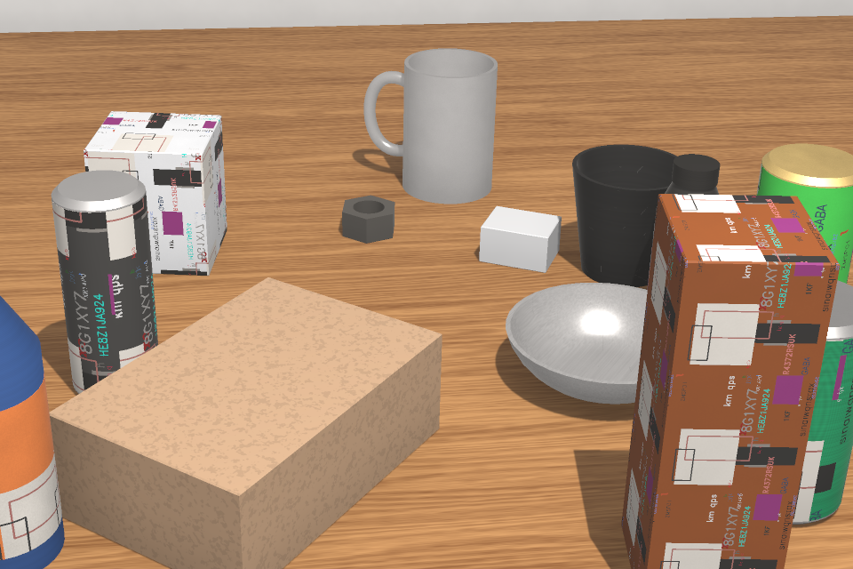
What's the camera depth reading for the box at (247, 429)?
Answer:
The box at (247, 429) sits about 26.8 inches away.
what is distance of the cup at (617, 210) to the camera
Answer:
About 36.6 inches from the camera.
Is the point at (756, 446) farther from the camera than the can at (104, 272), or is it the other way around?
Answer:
That's the can at (104, 272).
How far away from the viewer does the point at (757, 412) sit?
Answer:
I'd estimate 23.9 inches.
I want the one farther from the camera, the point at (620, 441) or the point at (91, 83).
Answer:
It's the point at (91, 83).
